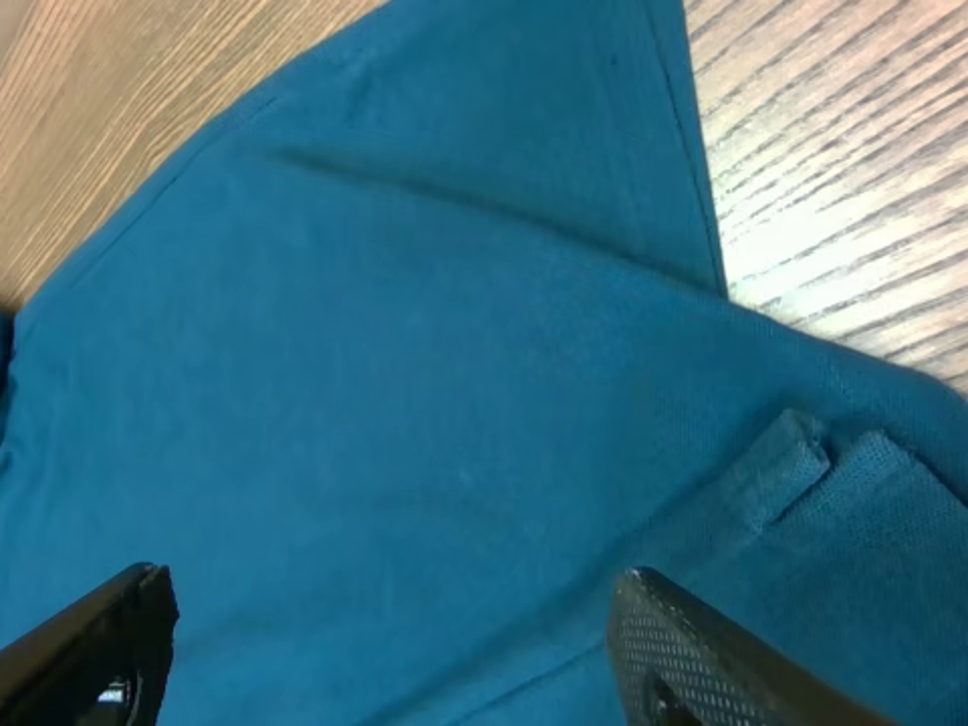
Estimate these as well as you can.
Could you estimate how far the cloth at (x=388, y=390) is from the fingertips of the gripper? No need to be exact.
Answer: About 17cm
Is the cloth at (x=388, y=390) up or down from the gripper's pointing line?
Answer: Down
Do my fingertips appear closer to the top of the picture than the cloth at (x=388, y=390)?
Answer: No
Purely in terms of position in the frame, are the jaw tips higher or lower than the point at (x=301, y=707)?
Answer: Higher
